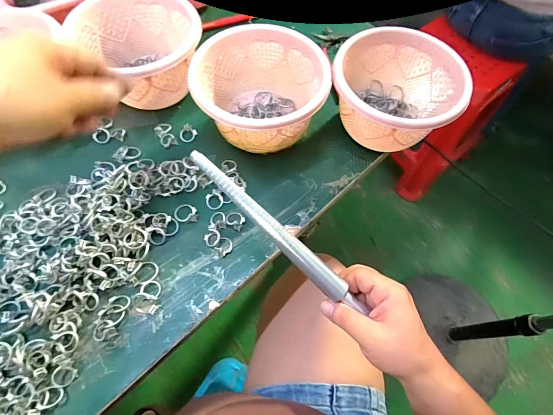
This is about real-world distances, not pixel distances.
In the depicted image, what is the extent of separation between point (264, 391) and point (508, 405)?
93.5cm

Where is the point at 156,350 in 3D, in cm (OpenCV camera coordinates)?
(-11.2, 13.4, 30.0)

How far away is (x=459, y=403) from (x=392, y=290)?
100 millimetres

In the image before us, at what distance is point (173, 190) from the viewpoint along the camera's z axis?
370mm

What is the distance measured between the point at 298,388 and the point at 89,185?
35.3 cm

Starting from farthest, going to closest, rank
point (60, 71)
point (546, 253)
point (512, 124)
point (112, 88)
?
point (512, 124), point (546, 253), point (112, 88), point (60, 71)

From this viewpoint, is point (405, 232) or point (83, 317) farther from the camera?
point (405, 232)

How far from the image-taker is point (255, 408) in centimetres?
30.3

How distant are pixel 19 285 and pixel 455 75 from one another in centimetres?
50.7

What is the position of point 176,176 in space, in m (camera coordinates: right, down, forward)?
(-0.116, -0.036, 0.374)

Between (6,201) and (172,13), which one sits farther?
(172,13)

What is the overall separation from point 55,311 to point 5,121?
7.91 inches

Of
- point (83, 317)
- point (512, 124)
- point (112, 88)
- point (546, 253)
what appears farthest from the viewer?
point (512, 124)

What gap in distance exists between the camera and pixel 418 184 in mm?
1117

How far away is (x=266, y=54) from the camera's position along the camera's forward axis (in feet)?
1.293

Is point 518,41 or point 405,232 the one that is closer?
point 518,41

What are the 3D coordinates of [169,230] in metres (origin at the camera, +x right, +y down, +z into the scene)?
(-0.116, 0.025, 0.351)

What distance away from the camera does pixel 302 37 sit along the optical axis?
36.0 cm

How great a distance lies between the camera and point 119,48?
43.4cm

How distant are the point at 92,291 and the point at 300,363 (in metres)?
0.275

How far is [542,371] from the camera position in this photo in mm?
975

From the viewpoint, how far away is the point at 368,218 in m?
1.146

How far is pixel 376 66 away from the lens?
15.97 inches
